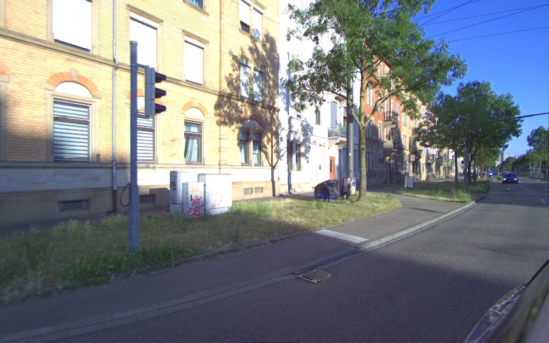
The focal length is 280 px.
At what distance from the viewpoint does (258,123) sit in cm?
1615

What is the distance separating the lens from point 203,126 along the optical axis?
43.5 feet

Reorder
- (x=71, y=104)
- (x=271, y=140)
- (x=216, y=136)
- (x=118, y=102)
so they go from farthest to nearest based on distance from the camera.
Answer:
(x=271, y=140) > (x=216, y=136) > (x=118, y=102) > (x=71, y=104)

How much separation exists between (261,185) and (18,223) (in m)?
10.5

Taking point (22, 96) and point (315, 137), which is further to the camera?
point (315, 137)

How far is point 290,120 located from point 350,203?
8546 millimetres

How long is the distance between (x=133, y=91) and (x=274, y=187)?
1274cm

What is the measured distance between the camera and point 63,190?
29.0ft

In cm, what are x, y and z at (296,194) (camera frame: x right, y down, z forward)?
(162, 157, 1752)

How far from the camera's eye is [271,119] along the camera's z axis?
1694 centimetres

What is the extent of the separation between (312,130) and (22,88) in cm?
1643

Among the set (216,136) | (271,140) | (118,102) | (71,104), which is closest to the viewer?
(71,104)

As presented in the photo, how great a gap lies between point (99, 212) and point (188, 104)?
5.51m

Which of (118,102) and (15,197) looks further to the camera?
(118,102)

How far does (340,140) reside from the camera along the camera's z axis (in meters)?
24.5

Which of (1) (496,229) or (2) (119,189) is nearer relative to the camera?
(1) (496,229)

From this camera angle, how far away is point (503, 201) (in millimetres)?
15188

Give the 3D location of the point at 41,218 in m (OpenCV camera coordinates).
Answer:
(-6.75, 1.42, 8.38)

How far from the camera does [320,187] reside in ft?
45.3

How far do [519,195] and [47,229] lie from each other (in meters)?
26.1

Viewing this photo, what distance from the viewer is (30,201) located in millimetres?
8182

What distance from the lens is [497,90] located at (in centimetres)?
3080

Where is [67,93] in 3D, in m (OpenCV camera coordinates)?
(-6.42, -2.25, 8.94)
